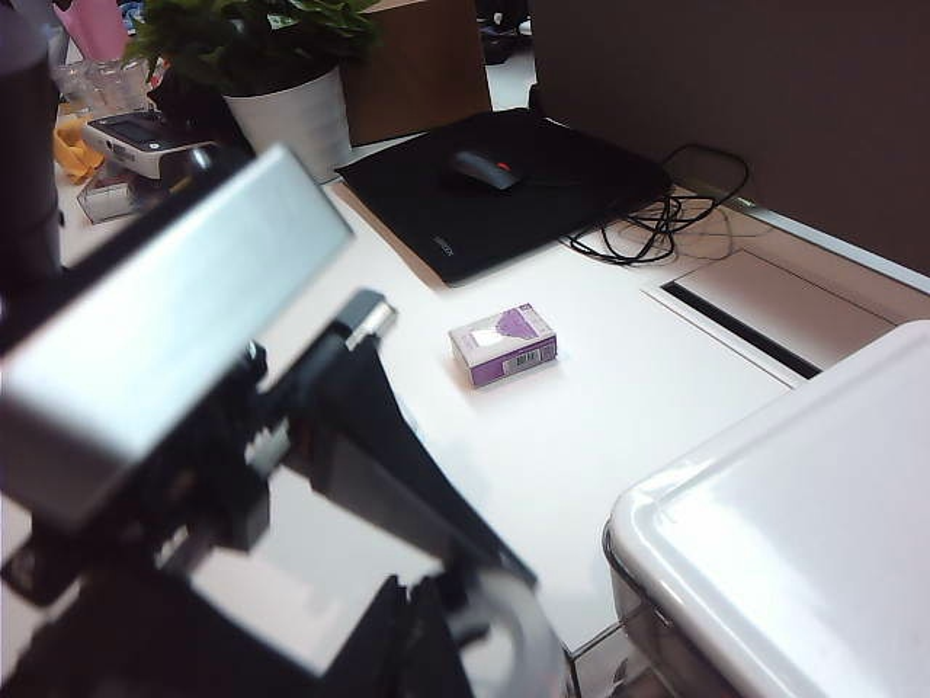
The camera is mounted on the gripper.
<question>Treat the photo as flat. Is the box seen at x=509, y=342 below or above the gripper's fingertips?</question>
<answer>above</answer>
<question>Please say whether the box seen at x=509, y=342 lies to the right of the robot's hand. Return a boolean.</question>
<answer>true</answer>
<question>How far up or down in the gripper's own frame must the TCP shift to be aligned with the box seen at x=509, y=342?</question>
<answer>down by 18.7 centimetres</answer>
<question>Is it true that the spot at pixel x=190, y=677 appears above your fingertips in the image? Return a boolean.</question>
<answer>false</answer>
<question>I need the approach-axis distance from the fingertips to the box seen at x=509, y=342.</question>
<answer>38.4 centimetres</answer>
